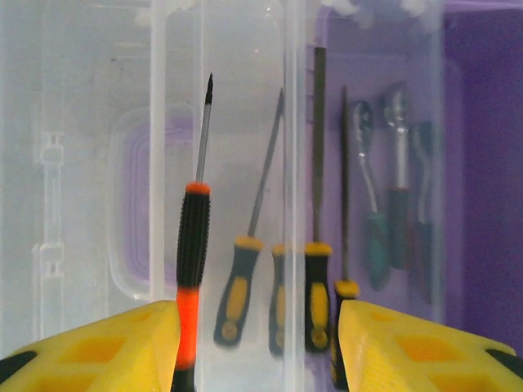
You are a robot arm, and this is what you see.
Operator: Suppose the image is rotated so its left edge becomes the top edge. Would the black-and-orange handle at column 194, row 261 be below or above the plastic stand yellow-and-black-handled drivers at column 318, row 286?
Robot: Above
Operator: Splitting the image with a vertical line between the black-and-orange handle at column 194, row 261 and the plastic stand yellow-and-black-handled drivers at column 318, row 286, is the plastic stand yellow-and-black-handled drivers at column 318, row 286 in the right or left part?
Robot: Right
